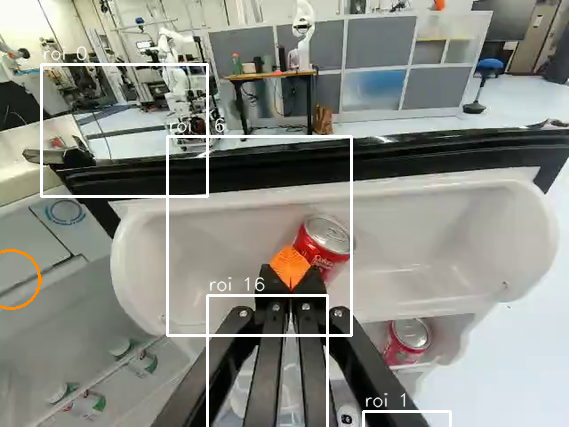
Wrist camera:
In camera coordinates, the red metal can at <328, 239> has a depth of 19 cm.
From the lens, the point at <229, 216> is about 20 cm away.
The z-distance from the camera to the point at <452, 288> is 24 cm.
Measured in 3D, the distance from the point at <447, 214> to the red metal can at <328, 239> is 12 cm.
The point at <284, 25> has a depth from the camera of 237 cm.
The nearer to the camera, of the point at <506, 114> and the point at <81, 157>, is the point at <81, 157>.
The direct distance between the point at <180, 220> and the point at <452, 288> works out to 30 cm.
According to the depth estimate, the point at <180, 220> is 20 cm from the camera.
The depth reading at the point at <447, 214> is 20 cm.
